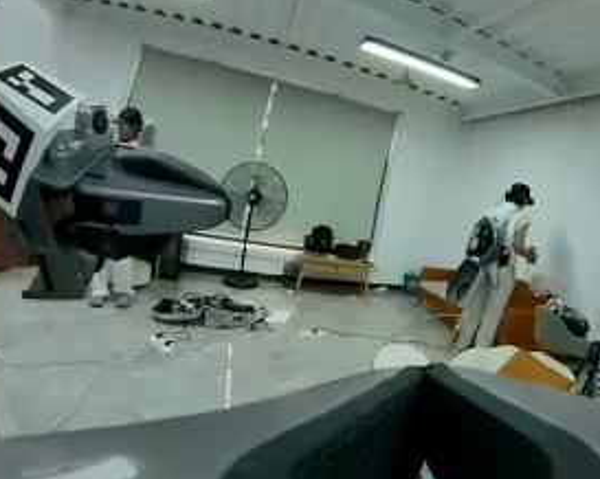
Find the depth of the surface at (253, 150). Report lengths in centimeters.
~451.2 cm
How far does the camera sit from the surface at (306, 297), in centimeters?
~416.5 cm
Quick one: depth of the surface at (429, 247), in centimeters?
~487.0 cm
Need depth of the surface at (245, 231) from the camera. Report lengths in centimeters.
~446.1 cm
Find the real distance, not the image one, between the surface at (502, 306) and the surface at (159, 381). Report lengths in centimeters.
~267.2 cm
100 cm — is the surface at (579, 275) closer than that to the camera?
No
